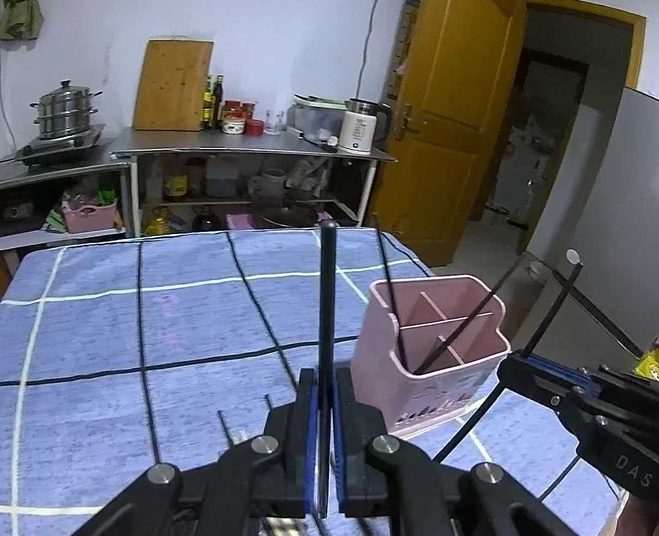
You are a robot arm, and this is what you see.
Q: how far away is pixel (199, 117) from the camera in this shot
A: About 1.317 meters
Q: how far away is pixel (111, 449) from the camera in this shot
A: About 0.230 meters
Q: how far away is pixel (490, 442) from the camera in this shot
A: About 0.323 meters
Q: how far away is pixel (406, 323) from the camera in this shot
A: About 0.359 meters
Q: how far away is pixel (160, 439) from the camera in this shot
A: About 0.259 meters
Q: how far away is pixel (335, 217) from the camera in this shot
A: About 1.707 meters
